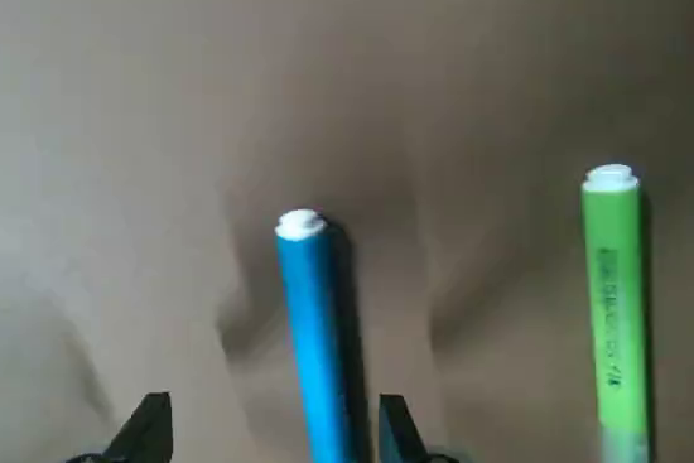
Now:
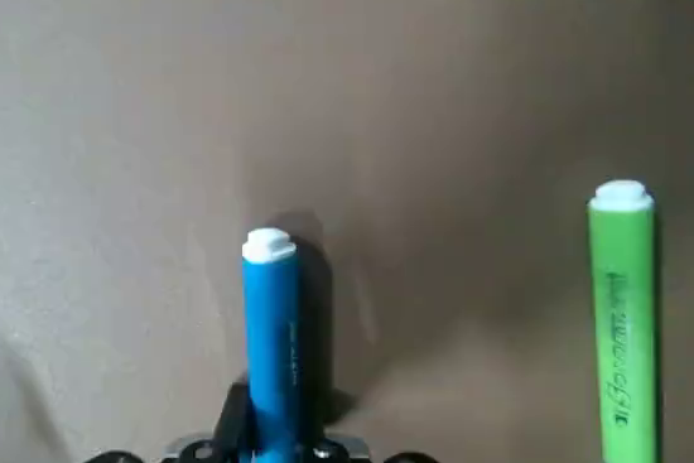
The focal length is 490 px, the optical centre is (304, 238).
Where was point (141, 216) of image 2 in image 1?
[181, 202]
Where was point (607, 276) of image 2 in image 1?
[599, 252]
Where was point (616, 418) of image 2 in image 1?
[610, 382]
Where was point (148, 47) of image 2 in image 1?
[187, 53]
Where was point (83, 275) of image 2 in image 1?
[130, 255]
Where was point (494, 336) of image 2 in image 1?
[497, 307]
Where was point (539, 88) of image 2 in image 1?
[535, 83]
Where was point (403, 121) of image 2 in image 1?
[412, 114]
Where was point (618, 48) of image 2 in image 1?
[607, 45]
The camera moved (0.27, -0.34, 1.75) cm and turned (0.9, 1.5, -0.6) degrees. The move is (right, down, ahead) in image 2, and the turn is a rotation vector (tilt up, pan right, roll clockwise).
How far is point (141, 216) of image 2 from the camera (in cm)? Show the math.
In image 1: (181, 202)
Lens distortion: small
With the camera's turn undone = (181, 202) rotated by (-0.9, -1.5, 0.6) degrees = (168, 208)
Parallax in x = 168 - 141 = 27 px
Pixels from centre = 168 - 304 = -136 px
Depth = (focal length * move right - pixels from centre * move ahead) / parallax = (490 * 0.27 - (-136) * 1.75) / 27 = (132.3 - (-238)) / 27 = 370.3 / 27 = 13.7 cm
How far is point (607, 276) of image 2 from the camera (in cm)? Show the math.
In image 1: (599, 252)
Lens distortion: small
With the camera's turn undone = (599, 252) rotated by (-0.9, -1.5, 0.6) degrees = (582, 262)
Parallax in x = 582 - 607 = -25 px
Pixels from centre = 582 - 304 = 278 px
Depth = (focal length * move right - pixels from centre * move ahead) / parallax = (490 * 0.27 - 278 * 1.75) / (-25) = (132.3 - 486.5) / (-25) = -354.2 / (-25) = 14.2 cm
